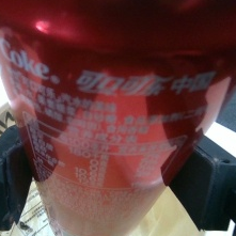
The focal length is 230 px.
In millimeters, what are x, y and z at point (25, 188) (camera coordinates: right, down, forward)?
(-35, 27, 82)

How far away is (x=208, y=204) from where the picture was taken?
7.8 centimetres

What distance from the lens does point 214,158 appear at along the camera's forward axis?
7.8cm

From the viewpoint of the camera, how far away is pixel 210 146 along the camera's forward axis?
85 mm

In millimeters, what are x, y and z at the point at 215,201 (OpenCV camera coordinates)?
(30, 26, 78)

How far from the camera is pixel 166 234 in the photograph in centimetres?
21.1

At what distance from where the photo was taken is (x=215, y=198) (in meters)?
0.08

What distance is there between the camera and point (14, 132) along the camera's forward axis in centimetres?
8.4

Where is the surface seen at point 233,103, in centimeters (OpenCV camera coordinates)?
(61.6, -8.1, 139.5)

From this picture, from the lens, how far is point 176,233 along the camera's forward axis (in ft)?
0.61

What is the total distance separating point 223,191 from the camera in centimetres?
7.7

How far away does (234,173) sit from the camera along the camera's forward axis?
2.99 inches

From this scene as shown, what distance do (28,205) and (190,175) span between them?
217mm
